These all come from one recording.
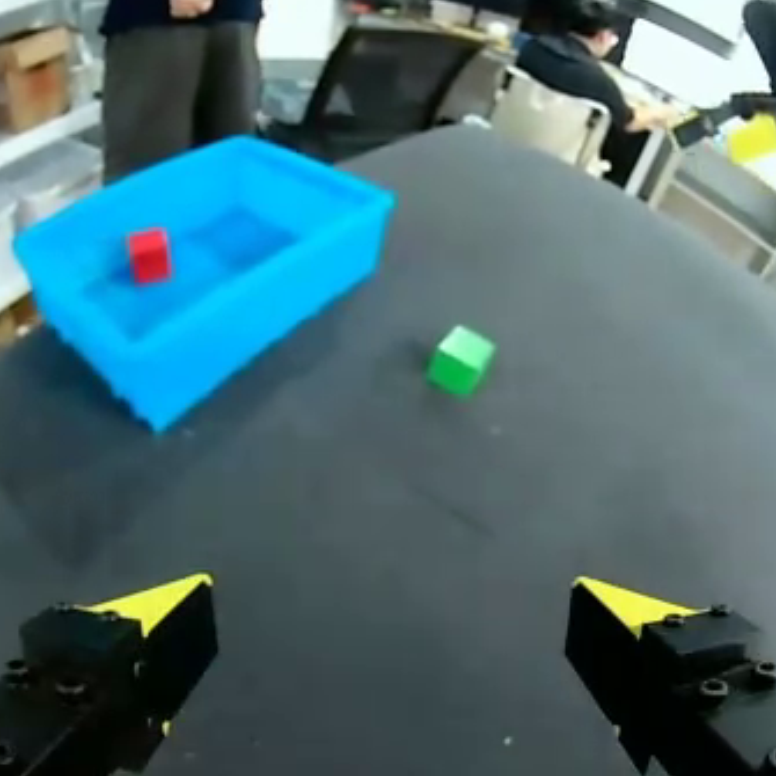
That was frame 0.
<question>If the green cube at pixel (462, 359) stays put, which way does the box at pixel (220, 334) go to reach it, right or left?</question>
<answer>right</answer>
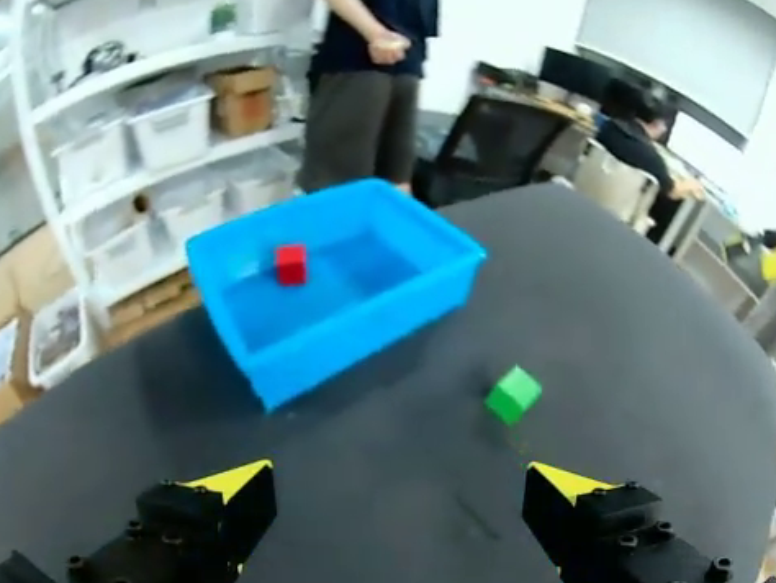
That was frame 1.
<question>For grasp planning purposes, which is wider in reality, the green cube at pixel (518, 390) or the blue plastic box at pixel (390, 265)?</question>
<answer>the blue plastic box</answer>
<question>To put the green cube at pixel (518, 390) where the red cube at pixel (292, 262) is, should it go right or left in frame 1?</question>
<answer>left</answer>
